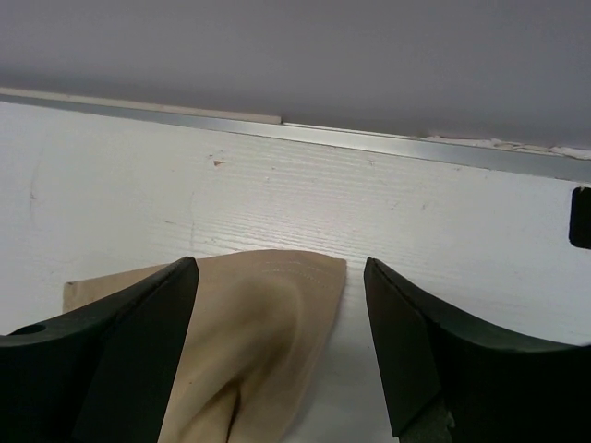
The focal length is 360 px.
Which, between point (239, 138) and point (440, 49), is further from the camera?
point (239, 138)

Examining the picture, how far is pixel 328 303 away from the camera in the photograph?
20.5 centimetres

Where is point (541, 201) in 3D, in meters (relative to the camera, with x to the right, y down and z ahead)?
(0.138, -0.014, 0.201)

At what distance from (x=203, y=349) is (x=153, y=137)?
0.466 ft

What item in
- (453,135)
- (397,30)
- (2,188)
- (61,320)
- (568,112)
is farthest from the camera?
(2,188)

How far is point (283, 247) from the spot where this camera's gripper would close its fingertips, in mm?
67

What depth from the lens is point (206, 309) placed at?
21.0 centimetres

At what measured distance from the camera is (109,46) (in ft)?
0.623

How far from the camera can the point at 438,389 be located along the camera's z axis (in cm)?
7.5

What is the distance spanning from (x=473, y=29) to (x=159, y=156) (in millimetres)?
191

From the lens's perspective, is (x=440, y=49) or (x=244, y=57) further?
(x=244, y=57)

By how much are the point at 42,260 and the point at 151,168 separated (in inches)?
3.74

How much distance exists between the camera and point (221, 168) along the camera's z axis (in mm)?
231

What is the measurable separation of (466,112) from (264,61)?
11.2 centimetres

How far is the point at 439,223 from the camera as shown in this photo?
206 mm

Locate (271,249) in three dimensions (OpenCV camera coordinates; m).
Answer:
(-0.014, 0.013, 0.216)

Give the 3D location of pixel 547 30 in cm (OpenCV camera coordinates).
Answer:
(9.3, -7.2, 13.2)

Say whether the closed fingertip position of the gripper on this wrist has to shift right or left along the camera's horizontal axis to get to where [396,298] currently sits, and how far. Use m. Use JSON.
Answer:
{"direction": "right", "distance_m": 0.036}

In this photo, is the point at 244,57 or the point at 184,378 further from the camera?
the point at 184,378

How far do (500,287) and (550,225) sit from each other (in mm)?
45

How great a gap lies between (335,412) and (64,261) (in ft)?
0.636

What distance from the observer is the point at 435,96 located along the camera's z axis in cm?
18.6

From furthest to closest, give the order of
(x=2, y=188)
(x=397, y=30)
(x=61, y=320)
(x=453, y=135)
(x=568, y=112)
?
1. (x=2, y=188)
2. (x=453, y=135)
3. (x=568, y=112)
4. (x=397, y=30)
5. (x=61, y=320)

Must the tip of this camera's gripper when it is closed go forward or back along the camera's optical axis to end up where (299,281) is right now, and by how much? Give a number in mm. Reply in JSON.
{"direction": "forward", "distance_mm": 60}

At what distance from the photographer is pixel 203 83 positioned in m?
0.213

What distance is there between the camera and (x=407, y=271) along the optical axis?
20.4 centimetres

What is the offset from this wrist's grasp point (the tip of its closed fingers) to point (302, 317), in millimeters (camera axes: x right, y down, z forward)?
(10, 34, 55)
